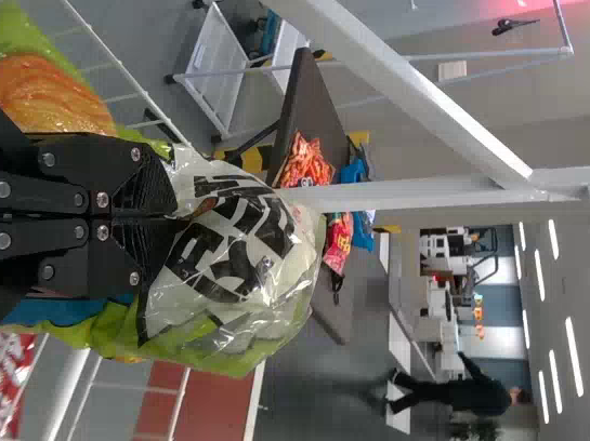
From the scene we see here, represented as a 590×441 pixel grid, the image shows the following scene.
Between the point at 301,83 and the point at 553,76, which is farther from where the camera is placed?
the point at 553,76

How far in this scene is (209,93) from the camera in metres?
2.090

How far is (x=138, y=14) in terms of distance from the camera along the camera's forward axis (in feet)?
5.817

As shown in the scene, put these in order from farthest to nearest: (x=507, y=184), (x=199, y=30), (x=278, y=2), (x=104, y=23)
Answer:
1. (x=199, y=30)
2. (x=104, y=23)
3. (x=507, y=184)
4. (x=278, y=2)

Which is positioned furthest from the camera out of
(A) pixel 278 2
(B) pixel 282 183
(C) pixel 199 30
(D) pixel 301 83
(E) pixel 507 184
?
(C) pixel 199 30

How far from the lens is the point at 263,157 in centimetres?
202.5

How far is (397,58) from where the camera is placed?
0.669 ft

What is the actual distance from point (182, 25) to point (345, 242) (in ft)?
4.490

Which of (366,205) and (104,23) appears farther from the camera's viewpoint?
(104,23)

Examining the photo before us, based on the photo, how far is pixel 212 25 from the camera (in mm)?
2113

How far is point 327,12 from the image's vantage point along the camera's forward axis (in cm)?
18.1

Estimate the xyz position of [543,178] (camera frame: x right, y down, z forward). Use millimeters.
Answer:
(153, -26, 252)

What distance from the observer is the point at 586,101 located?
60.02 inches

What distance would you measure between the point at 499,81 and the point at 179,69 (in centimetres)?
140.9

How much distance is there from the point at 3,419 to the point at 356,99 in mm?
1770

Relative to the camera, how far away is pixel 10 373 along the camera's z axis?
0.284 meters

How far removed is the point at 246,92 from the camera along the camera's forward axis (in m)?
2.402

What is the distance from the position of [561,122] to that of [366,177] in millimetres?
774

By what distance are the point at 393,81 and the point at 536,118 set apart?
1.665m

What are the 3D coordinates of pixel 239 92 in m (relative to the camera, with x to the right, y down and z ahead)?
(-0.308, -0.722, 2.402)

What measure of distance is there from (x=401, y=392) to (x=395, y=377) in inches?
8.29

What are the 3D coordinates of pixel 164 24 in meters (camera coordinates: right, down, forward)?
(-0.580, -0.875, 1.905)
